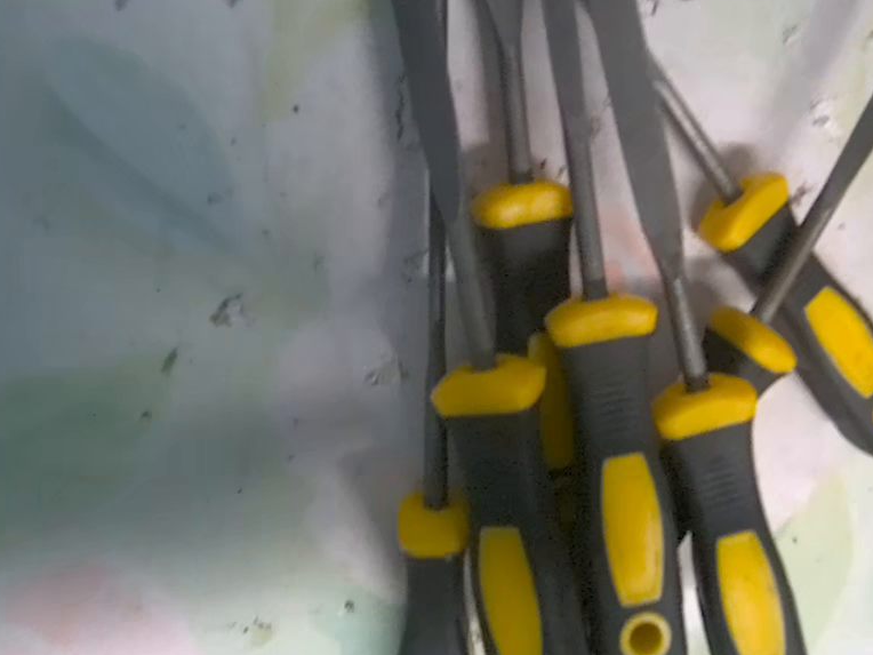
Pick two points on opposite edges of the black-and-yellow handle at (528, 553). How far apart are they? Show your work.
Physical size ≈ 1.4 cm
Opposite edges: (475, 562), (566, 548)
Size in the image = √((566 − 475)² + (562 − 548)²) = 92 px
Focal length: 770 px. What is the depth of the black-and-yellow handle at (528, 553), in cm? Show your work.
Depth = focal length × physical size / size in the image = 770 × 1.4 / 92 = 11.7 cm
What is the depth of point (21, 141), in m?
0.11
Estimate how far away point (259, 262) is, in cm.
12.0
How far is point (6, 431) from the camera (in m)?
0.11
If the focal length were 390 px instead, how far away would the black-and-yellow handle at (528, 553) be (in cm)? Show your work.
Depth = focal length × physical size / size in the image = 390 × 1.4 / 92 = 5.9 cm
